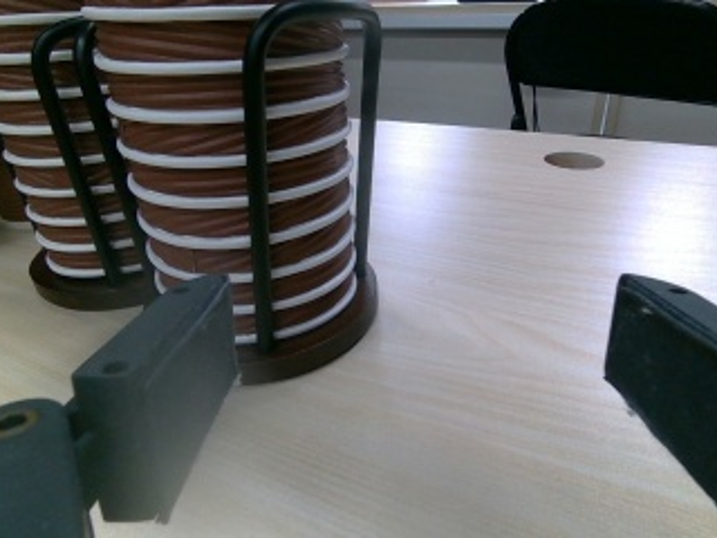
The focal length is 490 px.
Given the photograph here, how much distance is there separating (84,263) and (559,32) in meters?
0.952

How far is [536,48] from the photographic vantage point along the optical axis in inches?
37.93

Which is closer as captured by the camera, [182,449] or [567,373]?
[182,449]

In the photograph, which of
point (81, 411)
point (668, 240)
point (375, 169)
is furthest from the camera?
point (375, 169)

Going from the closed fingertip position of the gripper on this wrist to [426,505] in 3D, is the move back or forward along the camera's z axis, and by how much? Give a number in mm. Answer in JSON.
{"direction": "forward", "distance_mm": 33}

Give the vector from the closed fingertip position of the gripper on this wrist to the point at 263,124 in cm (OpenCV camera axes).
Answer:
(-4.2, -5.0, 3.7)

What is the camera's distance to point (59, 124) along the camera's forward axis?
0.670 feet

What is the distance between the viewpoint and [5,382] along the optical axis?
205 millimetres

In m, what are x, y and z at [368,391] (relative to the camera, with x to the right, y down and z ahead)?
(0.004, 0.047, 0.189)

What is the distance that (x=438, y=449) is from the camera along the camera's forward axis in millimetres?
162

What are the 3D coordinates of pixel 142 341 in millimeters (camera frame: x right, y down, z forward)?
(-32, 11, 74)

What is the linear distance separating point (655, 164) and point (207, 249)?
38.2 cm

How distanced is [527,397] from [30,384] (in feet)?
0.652

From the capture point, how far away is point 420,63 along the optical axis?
1.581 meters

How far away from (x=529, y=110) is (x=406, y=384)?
1.466m

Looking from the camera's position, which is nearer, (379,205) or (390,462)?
(390,462)

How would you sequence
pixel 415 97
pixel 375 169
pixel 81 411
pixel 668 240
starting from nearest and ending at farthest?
pixel 81 411 → pixel 668 240 → pixel 375 169 → pixel 415 97

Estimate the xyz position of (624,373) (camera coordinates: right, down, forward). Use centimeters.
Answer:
(5.1, 2.0, 9.2)

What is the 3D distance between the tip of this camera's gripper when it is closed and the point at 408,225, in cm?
20.7

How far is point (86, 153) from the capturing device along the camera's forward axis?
22.0 cm

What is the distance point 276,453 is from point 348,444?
0.079 feet

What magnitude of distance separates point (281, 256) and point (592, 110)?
1.506 metres

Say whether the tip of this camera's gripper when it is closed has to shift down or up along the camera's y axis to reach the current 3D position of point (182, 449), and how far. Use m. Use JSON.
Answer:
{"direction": "down", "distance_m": 0.022}

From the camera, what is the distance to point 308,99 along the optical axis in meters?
0.162

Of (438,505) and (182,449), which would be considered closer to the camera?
(182,449)

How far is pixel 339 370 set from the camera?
0.199 metres

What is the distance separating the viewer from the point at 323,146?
172 millimetres
